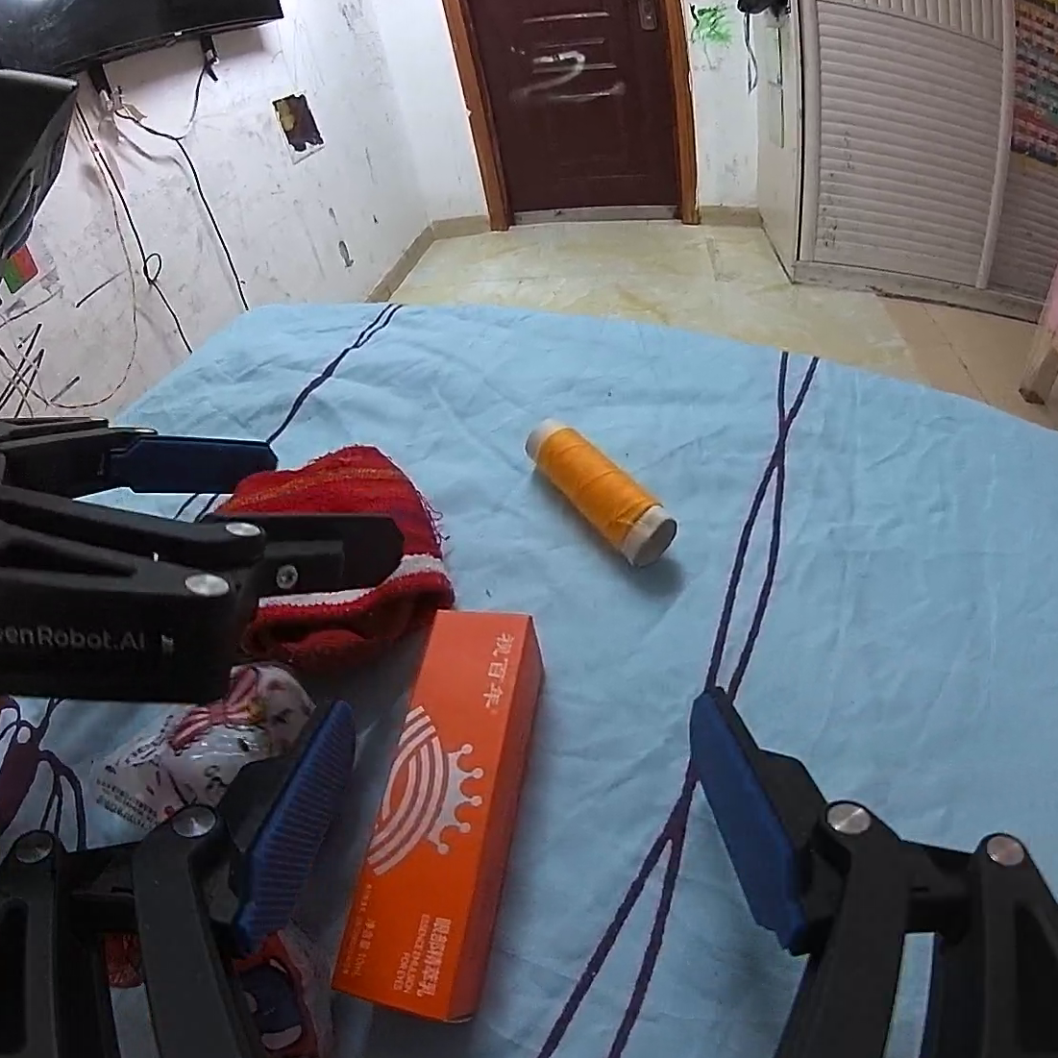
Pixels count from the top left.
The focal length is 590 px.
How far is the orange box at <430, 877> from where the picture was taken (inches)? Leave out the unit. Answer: 3.9
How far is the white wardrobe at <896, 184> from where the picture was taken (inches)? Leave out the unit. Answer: 52.6
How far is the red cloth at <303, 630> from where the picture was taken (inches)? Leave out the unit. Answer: 5.6
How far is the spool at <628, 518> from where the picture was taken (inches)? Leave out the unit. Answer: 6.4
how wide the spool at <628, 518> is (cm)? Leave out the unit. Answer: 1.8
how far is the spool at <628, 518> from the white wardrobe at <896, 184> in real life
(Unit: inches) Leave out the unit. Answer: 81.2
